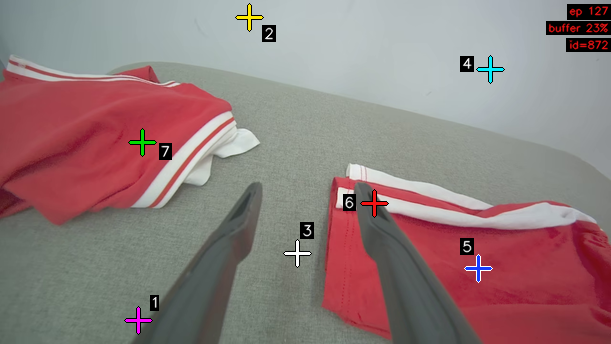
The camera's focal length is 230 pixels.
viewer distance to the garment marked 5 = 0.181 meters
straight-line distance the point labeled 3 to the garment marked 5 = 0.146 meters
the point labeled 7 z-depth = 0.179 meters
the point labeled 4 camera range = 0.541 meters
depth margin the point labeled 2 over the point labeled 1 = 0.347 meters
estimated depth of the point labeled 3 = 0.173 meters
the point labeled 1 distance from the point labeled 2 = 0.526 meters
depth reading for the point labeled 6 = 0.088 meters
